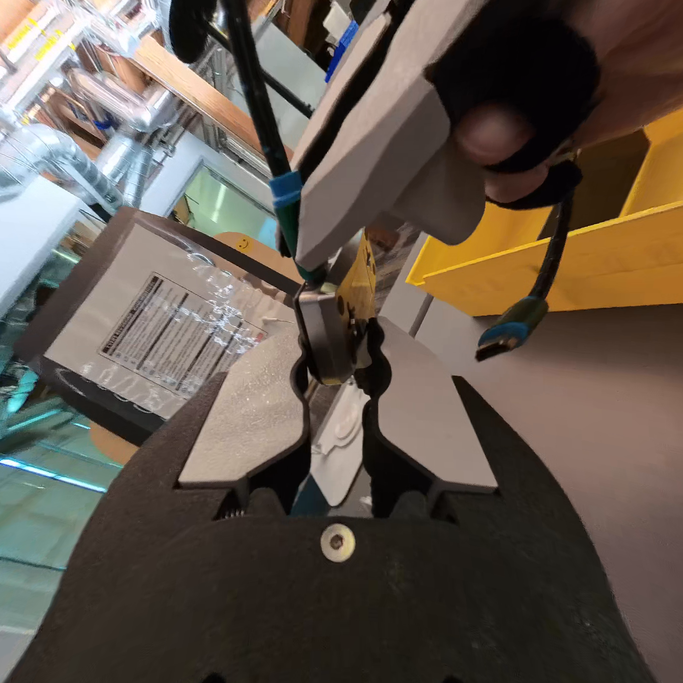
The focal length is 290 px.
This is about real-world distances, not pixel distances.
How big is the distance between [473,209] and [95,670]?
0.136m

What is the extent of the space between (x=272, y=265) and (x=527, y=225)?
343mm

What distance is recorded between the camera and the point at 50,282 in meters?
3.042

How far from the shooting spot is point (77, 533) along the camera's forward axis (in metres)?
3.485

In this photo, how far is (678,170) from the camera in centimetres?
24.4

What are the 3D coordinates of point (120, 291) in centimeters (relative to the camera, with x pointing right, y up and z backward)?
(-29.6, 6.6, -38.2)

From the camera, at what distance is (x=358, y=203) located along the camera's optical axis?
0.080 meters

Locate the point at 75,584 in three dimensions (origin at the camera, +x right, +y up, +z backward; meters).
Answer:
(-0.044, -0.040, -0.047)

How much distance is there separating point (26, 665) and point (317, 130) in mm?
137

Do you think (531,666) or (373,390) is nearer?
(531,666)

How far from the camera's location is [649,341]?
204 mm

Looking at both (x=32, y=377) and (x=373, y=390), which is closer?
(x=373, y=390)

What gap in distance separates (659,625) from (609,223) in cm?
20.8

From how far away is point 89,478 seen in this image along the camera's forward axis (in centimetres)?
443.4

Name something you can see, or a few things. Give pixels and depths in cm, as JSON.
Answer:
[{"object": "counter", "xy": [554, 443], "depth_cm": 22.1}, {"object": "switch", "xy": [325, 340], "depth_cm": 10.4}, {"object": "printed notice board", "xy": [159, 325], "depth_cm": 38.3}]

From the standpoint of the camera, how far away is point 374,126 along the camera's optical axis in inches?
2.81

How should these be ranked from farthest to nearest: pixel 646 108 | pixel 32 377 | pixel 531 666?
pixel 32 377 > pixel 646 108 > pixel 531 666

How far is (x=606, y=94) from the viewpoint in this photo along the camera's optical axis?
103mm
